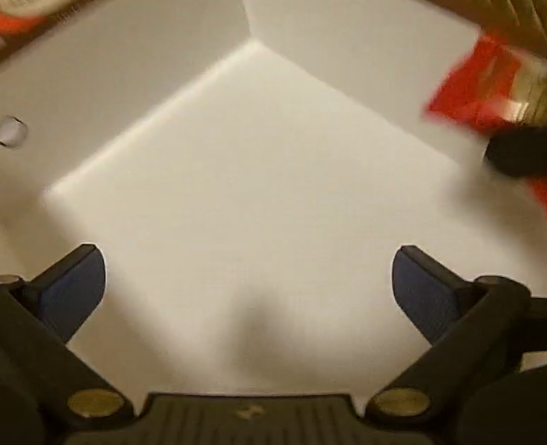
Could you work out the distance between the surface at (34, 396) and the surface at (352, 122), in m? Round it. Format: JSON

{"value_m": 0.30}

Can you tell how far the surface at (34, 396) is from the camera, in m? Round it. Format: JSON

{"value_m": 0.07}

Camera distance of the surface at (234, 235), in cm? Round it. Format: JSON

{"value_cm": 30}

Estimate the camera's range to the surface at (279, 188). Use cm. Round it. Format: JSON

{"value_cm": 32}

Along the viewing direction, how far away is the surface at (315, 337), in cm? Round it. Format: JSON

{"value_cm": 26}

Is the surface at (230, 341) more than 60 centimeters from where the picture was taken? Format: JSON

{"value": false}

